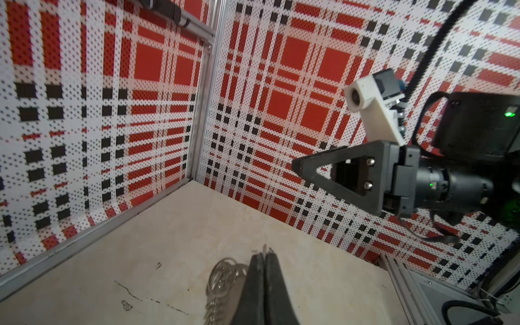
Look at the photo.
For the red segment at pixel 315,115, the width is 6.6 centimetres.
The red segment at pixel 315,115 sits 56.2 centimetres from the camera.
